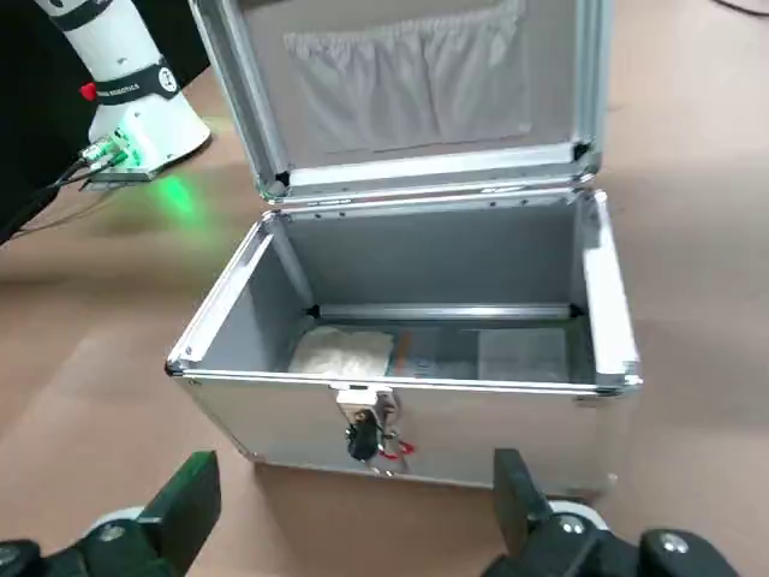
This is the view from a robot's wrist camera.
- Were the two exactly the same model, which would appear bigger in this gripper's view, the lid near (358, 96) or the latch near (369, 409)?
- the latch
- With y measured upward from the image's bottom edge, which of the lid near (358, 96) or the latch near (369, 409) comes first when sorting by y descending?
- the lid
